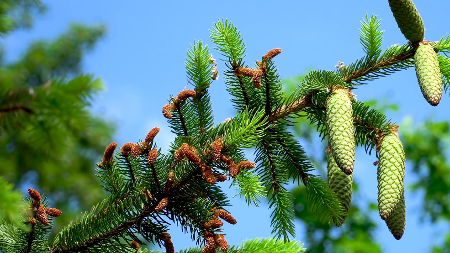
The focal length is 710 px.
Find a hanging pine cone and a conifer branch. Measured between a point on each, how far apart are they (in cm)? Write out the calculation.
Hanging pine cone: pixel (390, 174), depth ≈ 77.5 cm
Conifer branch: pixel (267, 93), depth ≈ 82.5 cm
Offset across the image ≈ 16.3 cm
Depth offset = 82.5 − 77.5 = 5.0 cm
Total distance = √(offset across the image² + depth offset²) = √(16.3² + 5.0²) = 17.0 cm
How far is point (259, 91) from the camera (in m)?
0.840
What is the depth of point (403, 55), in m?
0.852
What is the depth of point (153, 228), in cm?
77.9
